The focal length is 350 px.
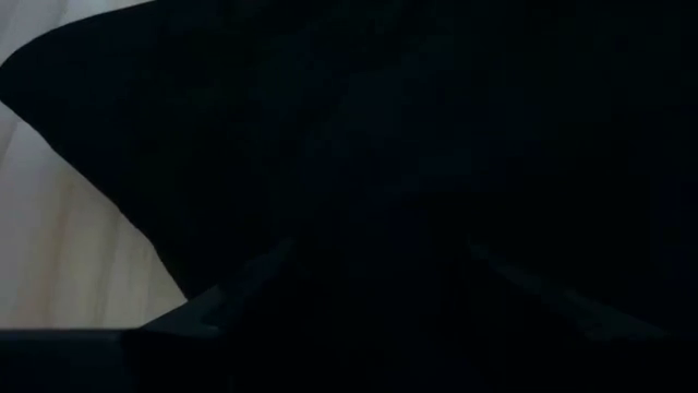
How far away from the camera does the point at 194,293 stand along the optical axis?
0.380 ft

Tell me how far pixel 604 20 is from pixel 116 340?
210 mm

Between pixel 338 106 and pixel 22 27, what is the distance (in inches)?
7.05

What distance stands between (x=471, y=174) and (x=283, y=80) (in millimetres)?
86

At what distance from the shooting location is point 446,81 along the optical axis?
0.506 ft

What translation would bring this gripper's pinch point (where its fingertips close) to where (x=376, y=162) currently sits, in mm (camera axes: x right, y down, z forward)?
(-1, -33, 23)

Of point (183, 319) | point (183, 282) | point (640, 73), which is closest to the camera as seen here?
point (183, 319)

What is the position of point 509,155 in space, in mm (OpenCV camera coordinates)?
(60, -17, 134)

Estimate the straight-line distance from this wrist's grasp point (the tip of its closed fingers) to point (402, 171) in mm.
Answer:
38

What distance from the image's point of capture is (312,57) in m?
0.16

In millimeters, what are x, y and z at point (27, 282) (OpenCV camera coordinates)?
(-114, 29, 122)

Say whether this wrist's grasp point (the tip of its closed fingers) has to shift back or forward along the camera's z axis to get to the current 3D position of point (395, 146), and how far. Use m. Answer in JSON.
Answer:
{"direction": "forward", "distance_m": 0.028}

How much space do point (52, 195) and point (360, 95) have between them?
130mm

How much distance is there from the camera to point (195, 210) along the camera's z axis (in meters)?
0.13

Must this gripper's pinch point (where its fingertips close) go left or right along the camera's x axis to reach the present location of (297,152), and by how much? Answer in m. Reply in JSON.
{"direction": "left", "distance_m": 0.031}

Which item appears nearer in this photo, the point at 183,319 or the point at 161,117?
the point at 183,319

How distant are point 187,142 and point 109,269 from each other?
0.173 feet

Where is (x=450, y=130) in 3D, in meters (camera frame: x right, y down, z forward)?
(0.040, -0.028, 0.142)

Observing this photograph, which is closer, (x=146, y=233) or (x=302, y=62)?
(x=146, y=233)

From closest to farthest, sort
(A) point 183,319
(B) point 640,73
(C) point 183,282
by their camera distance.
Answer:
(A) point 183,319, (C) point 183,282, (B) point 640,73

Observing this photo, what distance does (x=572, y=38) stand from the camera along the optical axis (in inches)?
6.27

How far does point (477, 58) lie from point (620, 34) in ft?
0.21

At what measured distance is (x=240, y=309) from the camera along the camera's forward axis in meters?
0.07

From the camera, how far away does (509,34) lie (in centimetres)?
16.3

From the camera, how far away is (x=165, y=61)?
148 millimetres

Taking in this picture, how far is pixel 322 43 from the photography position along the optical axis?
0.16 metres

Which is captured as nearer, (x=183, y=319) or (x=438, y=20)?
(x=183, y=319)
